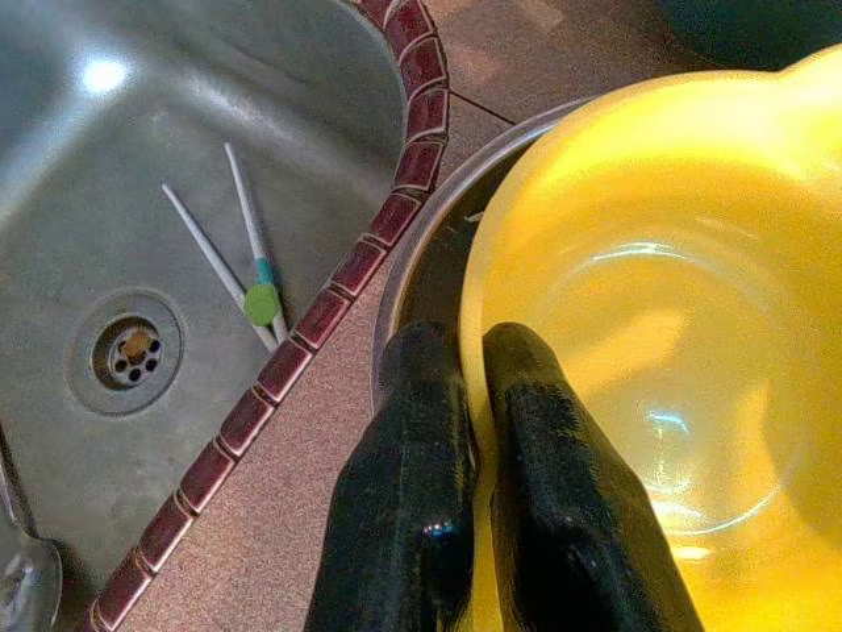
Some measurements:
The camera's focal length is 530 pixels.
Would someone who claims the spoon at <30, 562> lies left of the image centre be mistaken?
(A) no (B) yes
A
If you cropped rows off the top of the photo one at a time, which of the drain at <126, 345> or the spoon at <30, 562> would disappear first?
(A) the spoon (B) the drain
B
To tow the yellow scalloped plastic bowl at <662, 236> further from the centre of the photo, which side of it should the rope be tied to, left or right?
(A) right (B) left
A
